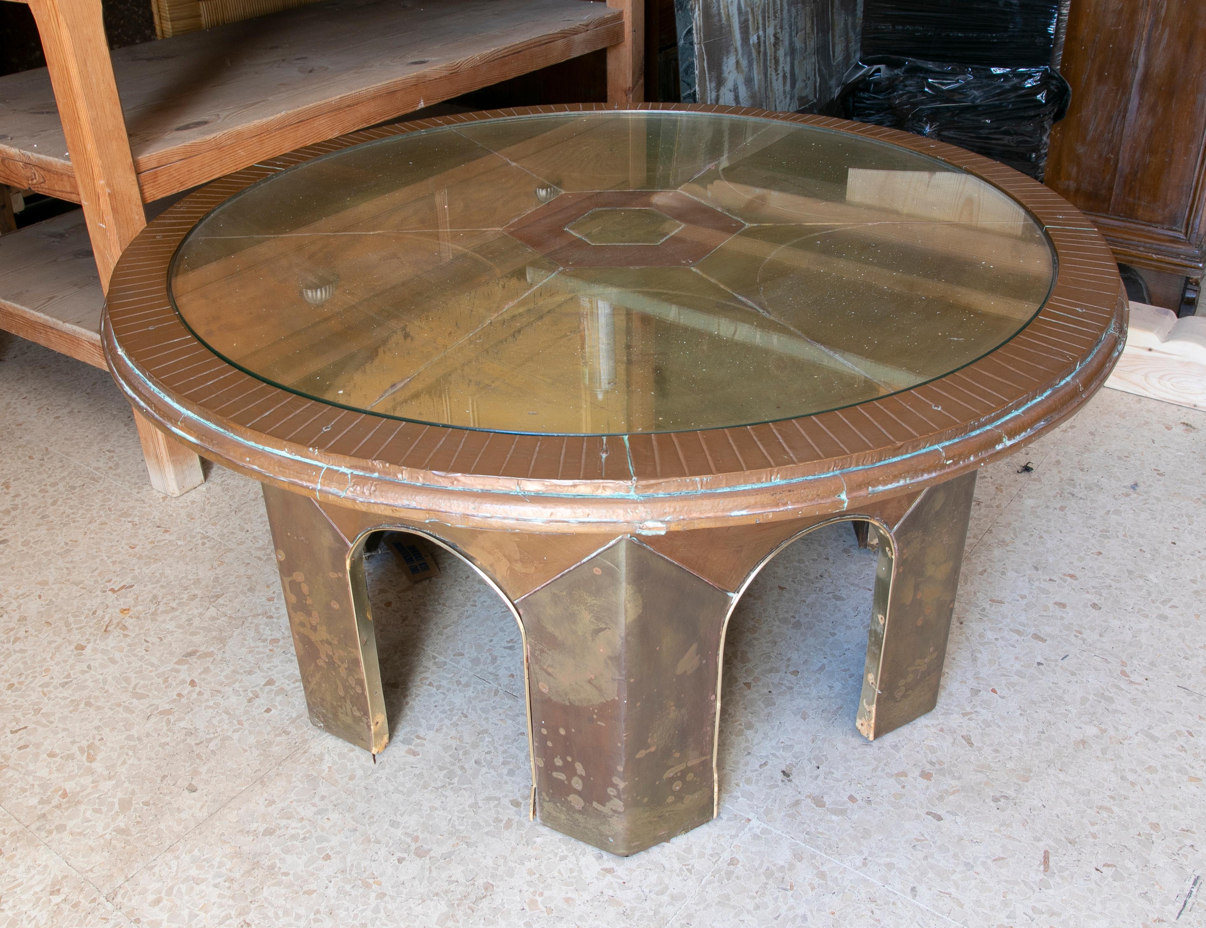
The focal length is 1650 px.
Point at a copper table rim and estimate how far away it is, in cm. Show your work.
Position in the image: (637, 459)
Edges: (130, 401), (1107, 372)
Apparent span = √((1107 - 130)² + (401 - 372)²) = 977 px
True span ≈ 102.5 cm
Distance = focal length × true span / apparent span = 1650 × 102.5 / 977 = 173.1 cm
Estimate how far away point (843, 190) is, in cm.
226.3
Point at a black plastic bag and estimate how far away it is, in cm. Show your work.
Position in the image: (963, 104)
Edges: (842, 87), (1059, 118)
Apparent span = √((1059 - 842)² + (118 - 87)²) = 219 px
True span ≈ 43.0 cm
Distance = focal length × true span / apparent span = 1650 × 43.0 / 219 = 324.0 cm
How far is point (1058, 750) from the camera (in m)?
2.119
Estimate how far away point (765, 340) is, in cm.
188.9
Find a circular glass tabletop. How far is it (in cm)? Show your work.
Position in the image: (610, 274)
Edges: (170, 280), (1050, 268)
Apparent span = √((1050 - 170)² + (280 - 268)²) = 880 px
True span ≈ 108.2 cm
Distance = focal length × true span / apparent span = 1650 × 108.2 / 880 = 202.9 cm
